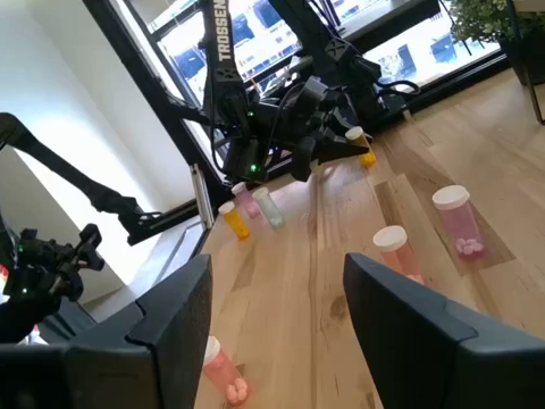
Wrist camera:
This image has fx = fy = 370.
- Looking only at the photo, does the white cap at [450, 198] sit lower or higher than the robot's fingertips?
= Higher
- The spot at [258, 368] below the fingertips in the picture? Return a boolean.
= True
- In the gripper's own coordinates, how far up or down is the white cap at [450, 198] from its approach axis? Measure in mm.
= 47 down
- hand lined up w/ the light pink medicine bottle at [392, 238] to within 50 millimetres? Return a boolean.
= False
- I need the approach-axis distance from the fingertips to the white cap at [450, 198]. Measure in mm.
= 194
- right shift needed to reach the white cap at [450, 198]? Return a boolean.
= True
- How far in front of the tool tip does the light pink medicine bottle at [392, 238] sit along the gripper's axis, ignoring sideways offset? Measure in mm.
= 177
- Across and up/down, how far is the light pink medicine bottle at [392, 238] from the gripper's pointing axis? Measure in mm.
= 106 right / 75 down
